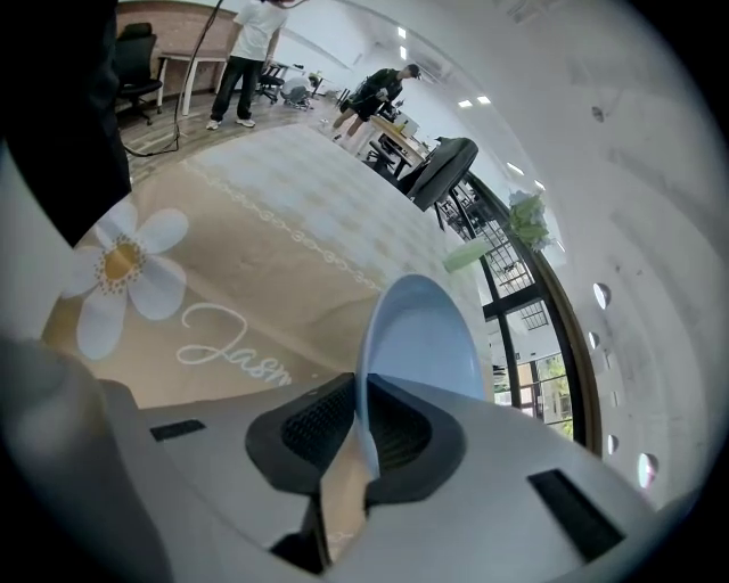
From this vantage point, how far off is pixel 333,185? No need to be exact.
32 centimetres

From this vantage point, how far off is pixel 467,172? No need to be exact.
110 centimetres

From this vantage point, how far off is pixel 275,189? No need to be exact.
23 centimetres

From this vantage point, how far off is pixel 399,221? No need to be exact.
41 centimetres

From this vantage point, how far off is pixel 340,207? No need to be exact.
30 centimetres

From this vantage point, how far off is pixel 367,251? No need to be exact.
29 centimetres

